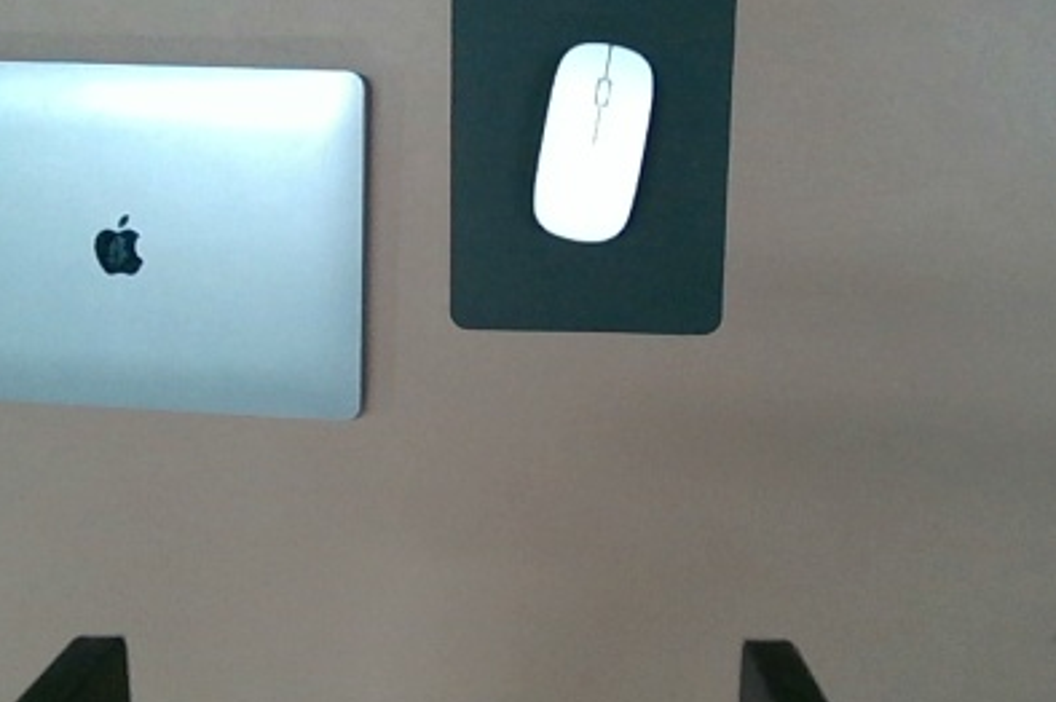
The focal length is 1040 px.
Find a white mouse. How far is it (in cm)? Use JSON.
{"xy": [601, 95], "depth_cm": 58.9}
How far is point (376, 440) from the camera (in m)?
0.655
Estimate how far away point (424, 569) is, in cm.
66.8
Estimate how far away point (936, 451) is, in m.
0.636
